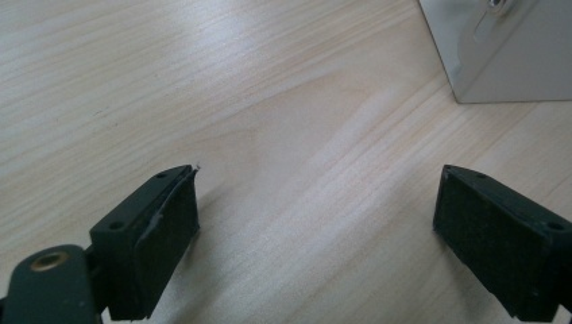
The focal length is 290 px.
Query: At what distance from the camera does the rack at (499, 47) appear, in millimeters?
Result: 114 mm
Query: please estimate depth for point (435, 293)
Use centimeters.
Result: 10.3 cm
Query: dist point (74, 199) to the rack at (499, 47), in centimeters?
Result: 18.0 cm
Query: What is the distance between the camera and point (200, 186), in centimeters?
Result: 12.1 cm
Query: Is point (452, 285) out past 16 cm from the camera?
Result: no
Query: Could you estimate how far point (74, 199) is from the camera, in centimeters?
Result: 11.8 cm
